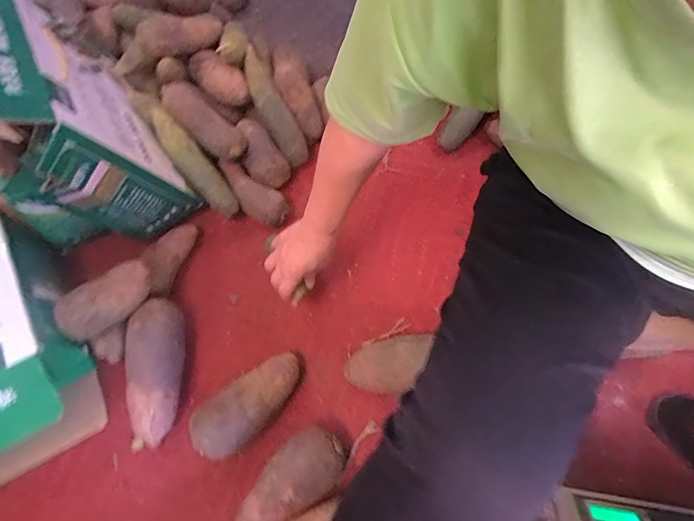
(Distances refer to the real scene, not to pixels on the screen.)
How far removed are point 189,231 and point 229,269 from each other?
0.095m

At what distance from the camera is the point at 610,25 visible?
0.614 feet

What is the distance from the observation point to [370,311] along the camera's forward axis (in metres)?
0.702

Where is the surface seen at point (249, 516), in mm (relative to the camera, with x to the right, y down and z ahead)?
(-121, 321, 531)

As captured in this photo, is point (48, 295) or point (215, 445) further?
point (48, 295)

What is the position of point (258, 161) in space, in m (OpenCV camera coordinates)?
(-0.166, -0.187, 0.802)

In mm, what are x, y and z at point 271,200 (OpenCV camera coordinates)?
(-142, -114, 806)

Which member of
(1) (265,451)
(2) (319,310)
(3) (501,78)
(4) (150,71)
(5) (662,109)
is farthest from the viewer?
(4) (150,71)

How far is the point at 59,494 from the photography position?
626 millimetres

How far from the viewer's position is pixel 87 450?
0.648 m

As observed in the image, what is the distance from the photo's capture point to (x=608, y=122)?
0.711 ft

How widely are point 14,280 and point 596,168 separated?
0.767 meters

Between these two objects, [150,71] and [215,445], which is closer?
[215,445]

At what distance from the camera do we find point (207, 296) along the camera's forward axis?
0.728 metres

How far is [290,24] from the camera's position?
40.97 inches

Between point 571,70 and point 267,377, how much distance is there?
1.763ft

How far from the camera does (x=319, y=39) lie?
3.234 feet

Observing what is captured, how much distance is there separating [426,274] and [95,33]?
78.2 cm

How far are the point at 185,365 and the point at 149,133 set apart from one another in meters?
0.397

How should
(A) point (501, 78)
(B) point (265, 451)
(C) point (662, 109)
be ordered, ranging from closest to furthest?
(C) point (662, 109), (A) point (501, 78), (B) point (265, 451)

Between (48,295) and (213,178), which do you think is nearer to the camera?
(48,295)

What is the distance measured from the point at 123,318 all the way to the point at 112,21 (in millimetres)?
629

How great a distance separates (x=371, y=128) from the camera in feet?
1.238
